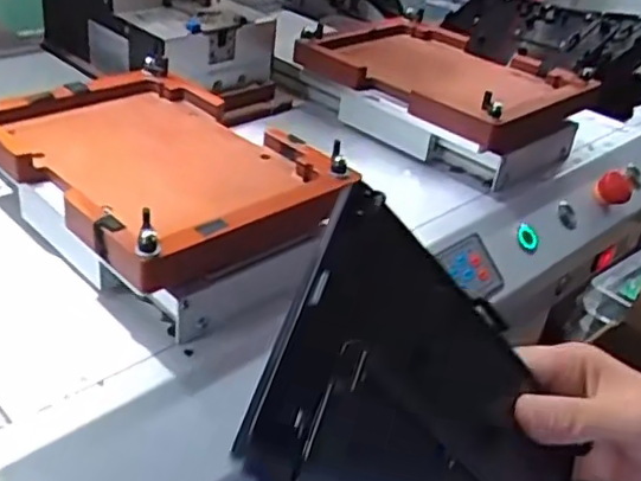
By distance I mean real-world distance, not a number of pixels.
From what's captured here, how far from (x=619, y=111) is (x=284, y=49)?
0.45 m

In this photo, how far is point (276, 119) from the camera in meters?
0.66

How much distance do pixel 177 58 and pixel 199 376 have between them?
0.32 metres

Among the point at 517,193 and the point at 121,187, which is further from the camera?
the point at 517,193

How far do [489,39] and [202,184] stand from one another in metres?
0.49

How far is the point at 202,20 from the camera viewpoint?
0.61 meters

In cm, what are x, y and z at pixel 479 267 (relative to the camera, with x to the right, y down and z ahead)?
(11.2, 1.9, 52.4)

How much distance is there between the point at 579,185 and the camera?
62.6 centimetres

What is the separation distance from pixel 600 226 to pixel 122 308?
40.0 cm

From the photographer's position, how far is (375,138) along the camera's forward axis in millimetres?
630

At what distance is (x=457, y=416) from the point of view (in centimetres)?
31.1

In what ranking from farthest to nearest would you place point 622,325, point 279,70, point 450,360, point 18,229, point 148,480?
point 622,325, point 279,70, point 18,229, point 148,480, point 450,360

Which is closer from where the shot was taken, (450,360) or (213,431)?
(450,360)

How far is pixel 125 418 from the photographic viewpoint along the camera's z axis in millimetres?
355

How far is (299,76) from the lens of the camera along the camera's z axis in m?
0.68

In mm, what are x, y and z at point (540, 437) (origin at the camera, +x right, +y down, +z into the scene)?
(101, 91, 342)

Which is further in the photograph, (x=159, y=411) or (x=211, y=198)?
(x=211, y=198)

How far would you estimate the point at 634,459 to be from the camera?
36.1cm

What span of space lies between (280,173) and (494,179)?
199 mm

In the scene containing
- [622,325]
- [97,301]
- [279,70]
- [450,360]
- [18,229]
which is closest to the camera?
[450,360]

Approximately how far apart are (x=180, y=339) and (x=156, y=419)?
0.05 meters

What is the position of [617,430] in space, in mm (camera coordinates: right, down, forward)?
(139, 89, 352)

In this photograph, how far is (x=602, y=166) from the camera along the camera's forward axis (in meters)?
0.66
